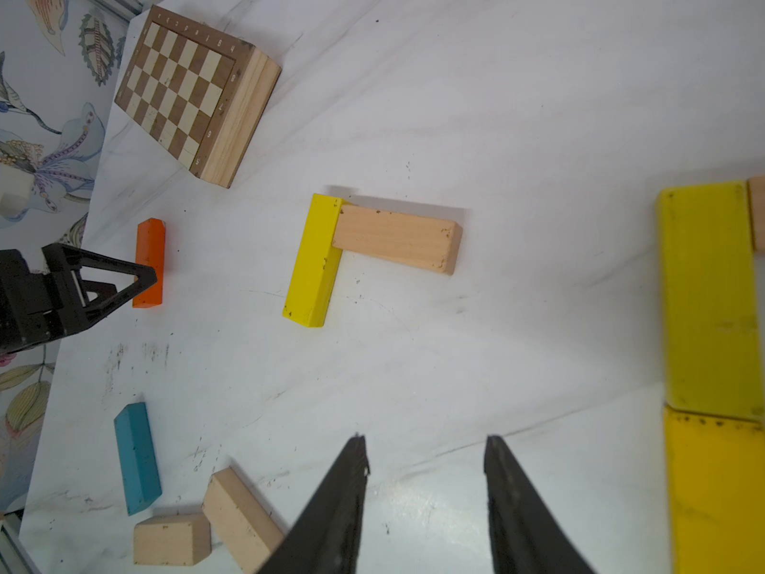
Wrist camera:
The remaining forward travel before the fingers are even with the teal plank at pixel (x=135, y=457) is 13.1 centimetres.
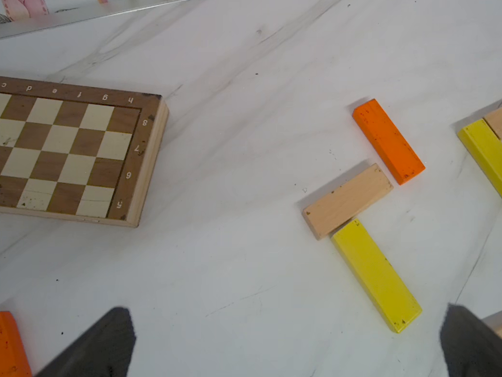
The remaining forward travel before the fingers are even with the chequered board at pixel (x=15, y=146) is 20.1 centimetres.
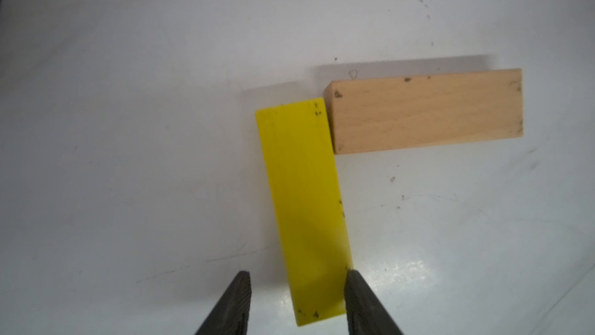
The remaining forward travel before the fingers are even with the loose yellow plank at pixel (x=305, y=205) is 1.3 centimetres.
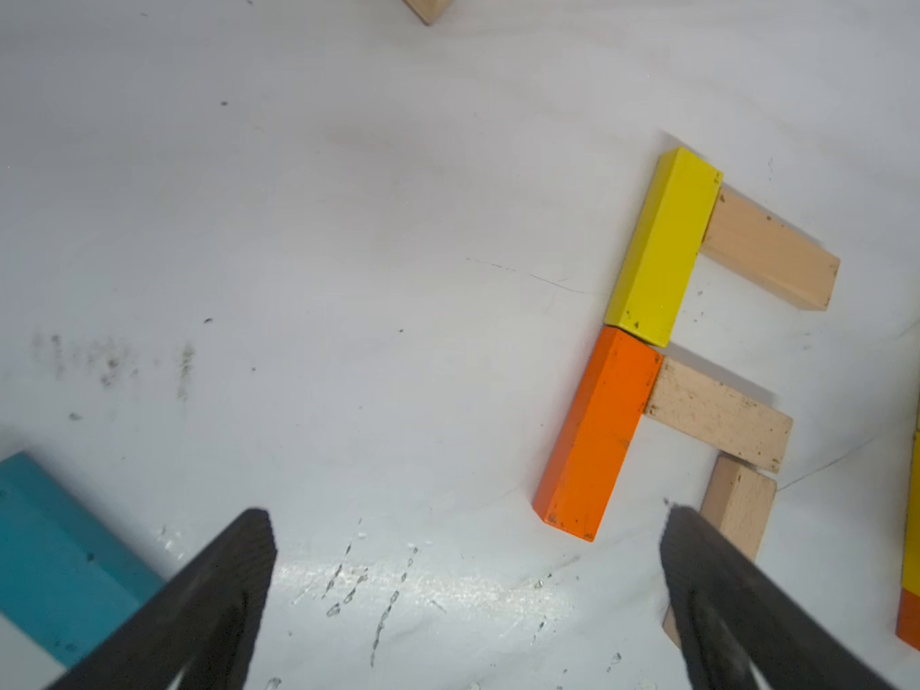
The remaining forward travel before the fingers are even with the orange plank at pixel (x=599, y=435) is 9.4 centimetres.
